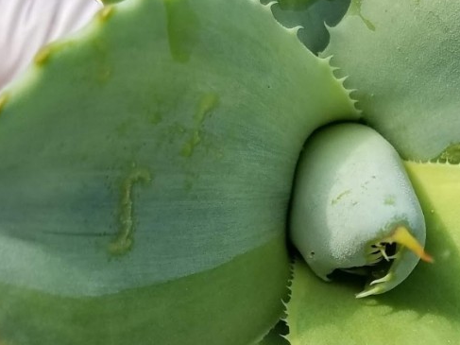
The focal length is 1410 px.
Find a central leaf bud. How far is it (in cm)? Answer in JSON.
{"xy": [356, 207], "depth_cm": 16.8}
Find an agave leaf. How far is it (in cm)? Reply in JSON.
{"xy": [129, 193], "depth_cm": 15.6}
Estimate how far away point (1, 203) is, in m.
0.14
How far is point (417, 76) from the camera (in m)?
0.18
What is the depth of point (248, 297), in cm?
17.6
